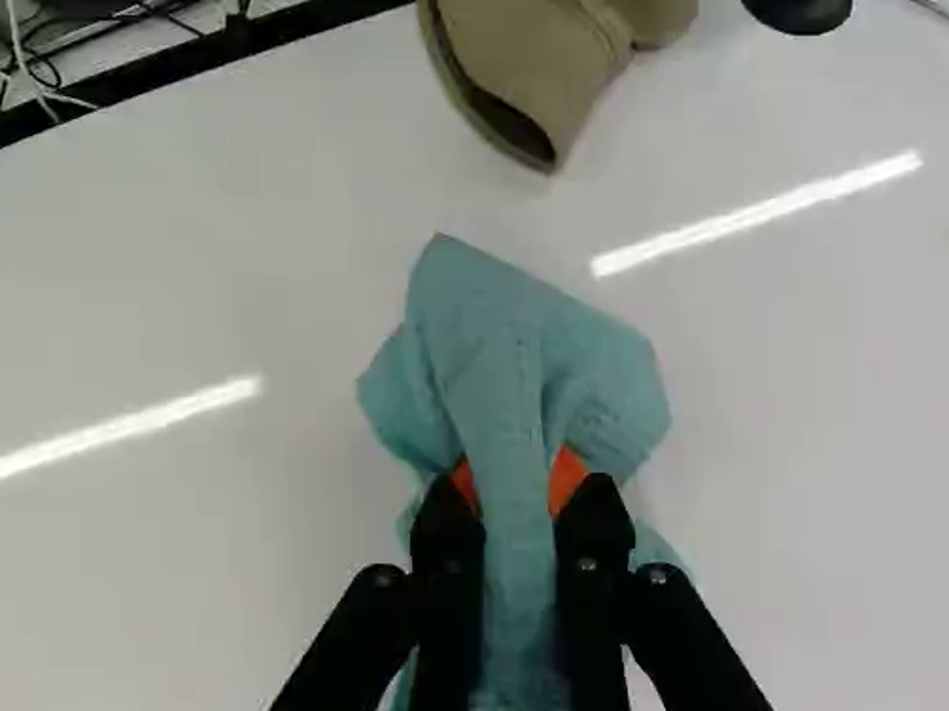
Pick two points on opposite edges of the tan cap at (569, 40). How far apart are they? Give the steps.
Physical size ≈ 17.8 cm
Edges: (426, 40), (670, 40)
Apparent size = 670 - 426 = 244 px
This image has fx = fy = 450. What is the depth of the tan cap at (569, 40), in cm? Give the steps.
Distance from the camera = focal length * physical size / apparent size = 450 * 17.8 / 244 = 32.8 cm
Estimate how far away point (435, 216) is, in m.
0.307
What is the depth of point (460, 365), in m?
0.130
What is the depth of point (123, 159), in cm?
31.6
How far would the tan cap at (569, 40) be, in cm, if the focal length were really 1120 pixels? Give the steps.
Distance from the camera = focal length * physical size / apparent size = 1120 * 17.8 / 244 = 81.7 cm
